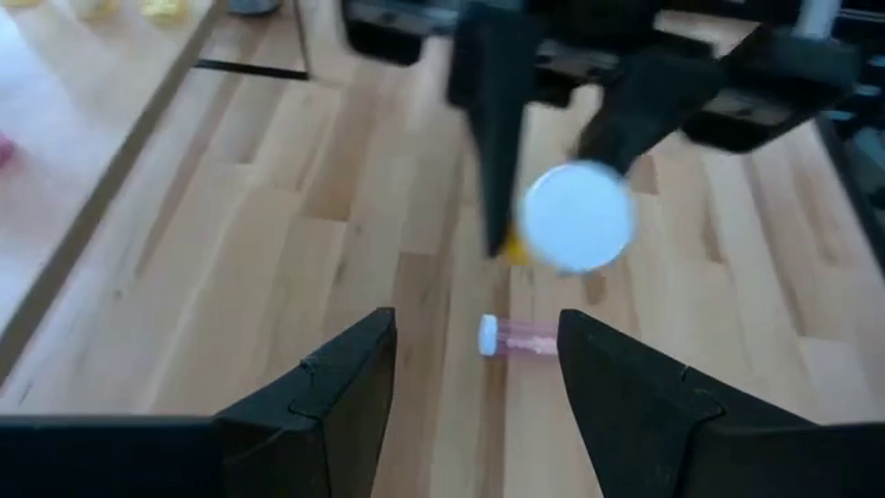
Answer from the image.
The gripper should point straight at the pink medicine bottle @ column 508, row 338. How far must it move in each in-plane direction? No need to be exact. To center the pink medicine bottle @ column 508, row 338 on the tool axis, the gripper moves 34 mm to the right and 110 mm down.
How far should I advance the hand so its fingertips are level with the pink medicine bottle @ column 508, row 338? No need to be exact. To be level with the pink medicine bottle @ column 508, row 338, the gripper must still advance 182 mm.
